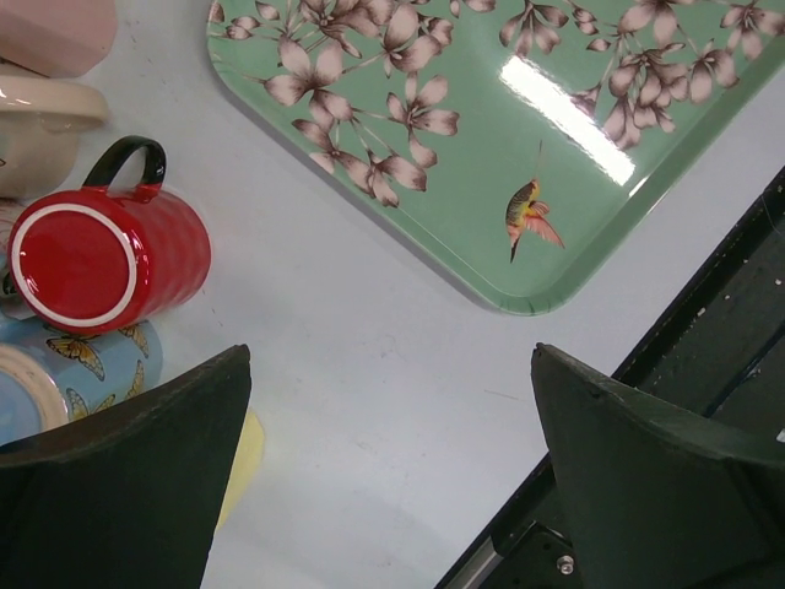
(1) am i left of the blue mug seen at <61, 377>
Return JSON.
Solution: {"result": false}
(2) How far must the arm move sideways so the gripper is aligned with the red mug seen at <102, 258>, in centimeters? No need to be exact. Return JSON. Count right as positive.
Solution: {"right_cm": -16}
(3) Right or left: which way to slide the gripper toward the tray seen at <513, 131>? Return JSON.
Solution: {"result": "right"}
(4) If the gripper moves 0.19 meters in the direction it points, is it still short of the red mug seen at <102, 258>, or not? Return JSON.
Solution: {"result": false}
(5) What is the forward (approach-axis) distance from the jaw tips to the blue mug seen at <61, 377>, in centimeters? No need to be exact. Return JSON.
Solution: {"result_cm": 5}
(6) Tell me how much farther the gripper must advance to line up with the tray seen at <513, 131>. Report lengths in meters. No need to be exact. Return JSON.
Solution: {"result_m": 0.21}
